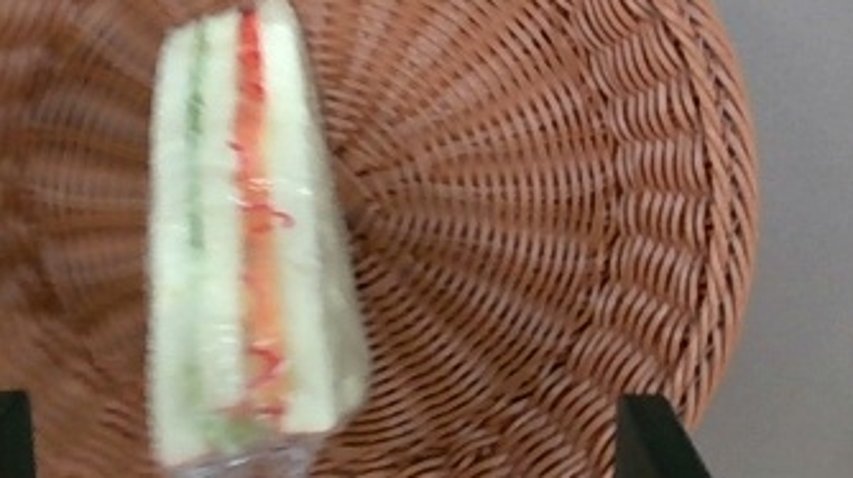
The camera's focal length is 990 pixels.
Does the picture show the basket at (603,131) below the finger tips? No.
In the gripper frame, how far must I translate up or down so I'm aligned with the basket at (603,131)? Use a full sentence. The TCP, moving up or down in the tool frame to center on the basket at (603,131), needs to go 5 millimeters up.
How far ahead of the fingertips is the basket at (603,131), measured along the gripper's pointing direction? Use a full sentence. The fingertips would draw even with the basket at (603,131) after a forward move of 202 millimeters.
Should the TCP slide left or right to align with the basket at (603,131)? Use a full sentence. Measured against the claw, the basket at (603,131) lies right.
